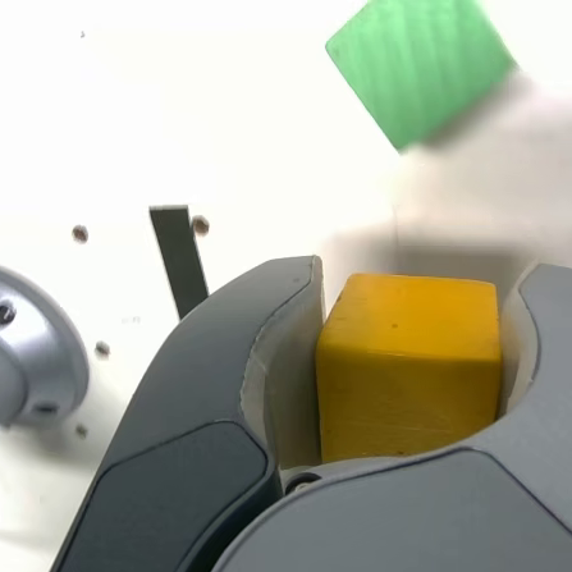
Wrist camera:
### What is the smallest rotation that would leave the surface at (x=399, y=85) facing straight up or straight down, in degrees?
2

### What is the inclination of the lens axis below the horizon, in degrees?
60

